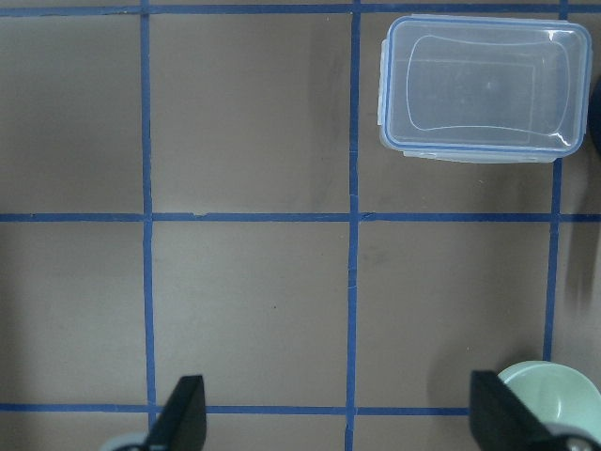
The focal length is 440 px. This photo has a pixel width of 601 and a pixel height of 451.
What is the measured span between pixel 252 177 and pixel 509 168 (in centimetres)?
30.1

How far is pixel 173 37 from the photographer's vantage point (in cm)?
50.1

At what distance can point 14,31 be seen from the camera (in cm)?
50.3

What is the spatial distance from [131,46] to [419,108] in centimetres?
33.3

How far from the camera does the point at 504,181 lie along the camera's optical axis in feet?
1.672

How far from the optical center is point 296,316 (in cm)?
52.6

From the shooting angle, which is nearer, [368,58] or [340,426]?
[368,58]

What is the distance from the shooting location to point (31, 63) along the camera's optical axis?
50.6 centimetres

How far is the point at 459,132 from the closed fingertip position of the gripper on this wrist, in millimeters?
352

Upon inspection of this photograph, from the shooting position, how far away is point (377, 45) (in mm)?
499

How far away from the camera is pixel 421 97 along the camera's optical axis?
0.432 metres

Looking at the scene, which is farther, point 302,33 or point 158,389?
point 158,389

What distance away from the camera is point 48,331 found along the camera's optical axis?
53.1 centimetres

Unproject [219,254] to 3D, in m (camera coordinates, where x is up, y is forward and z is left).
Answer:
(-0.032, 0.520, 0.098)

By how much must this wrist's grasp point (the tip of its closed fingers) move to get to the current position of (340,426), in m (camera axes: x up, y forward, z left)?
(-0.188, 0.376, -0.035)

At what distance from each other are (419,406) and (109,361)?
1.258ft

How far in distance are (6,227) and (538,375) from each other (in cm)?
66.0

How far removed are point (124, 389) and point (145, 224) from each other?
206 mm

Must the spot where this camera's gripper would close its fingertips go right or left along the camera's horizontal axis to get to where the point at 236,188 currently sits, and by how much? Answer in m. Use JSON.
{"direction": "left", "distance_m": 0.090}

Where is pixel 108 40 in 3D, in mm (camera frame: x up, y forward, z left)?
(215, 503, 224)

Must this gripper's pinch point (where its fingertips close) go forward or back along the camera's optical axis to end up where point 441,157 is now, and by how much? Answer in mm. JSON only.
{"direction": "forward", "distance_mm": 306}

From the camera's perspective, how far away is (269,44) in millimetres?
501

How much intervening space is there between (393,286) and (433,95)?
22.1cm

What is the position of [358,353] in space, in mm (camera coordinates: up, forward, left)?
(-154, 529, -69)
